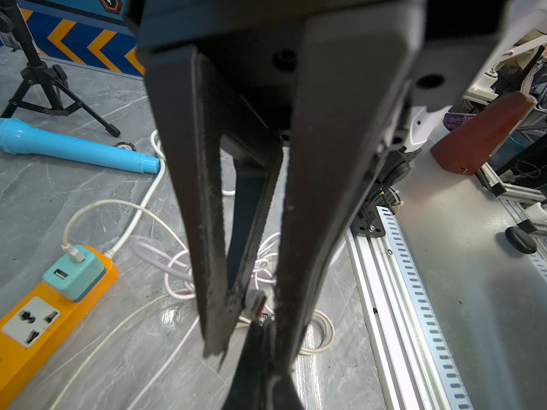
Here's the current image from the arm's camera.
Point (x=429, y=367) is how far from the camera?
[1] 0.349 meters [2] 0.581 meters [3] 0.969 meters
=> 1
Distance from camera to point (x=111, y=277): does it exceed 0.1 meters?
[1] Yes [2] No
=> 1
How far does point (x=109, y=251) sit from point (x=111, y=277)?
[1] 0.032 meters [2] 0.053 meters
=> 1
point (x=67, y=107) vs point (x=393, y=204), which is further away
[1] point (x=67, y=107) [2] point (x=393, y=204)
=> 2
Is point (x=109, y=251) or is point (x=425, y=325) the farther one from the camera?
[1] point (x=109, y=251) [2] point (x=425, y=325)
=> 2
